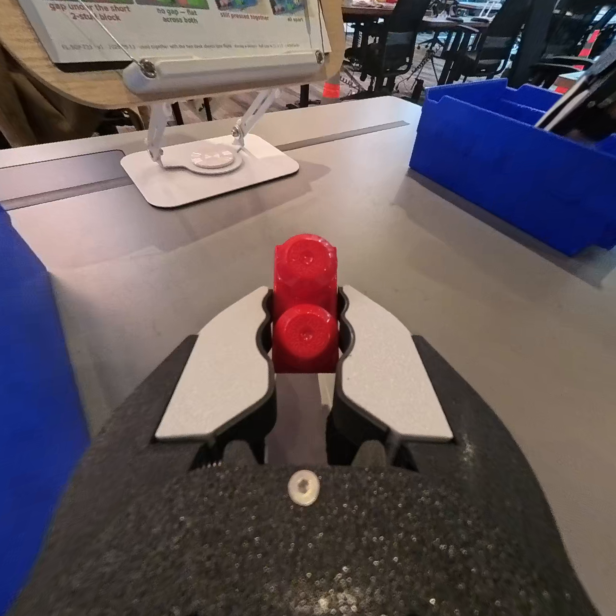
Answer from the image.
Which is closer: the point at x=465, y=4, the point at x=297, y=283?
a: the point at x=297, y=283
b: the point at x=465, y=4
a
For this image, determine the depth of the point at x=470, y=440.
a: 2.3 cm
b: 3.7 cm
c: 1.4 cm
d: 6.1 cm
d
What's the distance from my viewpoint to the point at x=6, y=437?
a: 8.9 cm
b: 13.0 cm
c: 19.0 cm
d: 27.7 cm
a
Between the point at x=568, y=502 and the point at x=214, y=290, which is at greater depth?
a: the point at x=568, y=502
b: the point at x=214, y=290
b
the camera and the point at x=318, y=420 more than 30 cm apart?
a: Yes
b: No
b
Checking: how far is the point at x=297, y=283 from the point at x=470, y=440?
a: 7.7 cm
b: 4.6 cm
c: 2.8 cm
a
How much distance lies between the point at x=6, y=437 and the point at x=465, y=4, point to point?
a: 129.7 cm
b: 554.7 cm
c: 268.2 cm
b
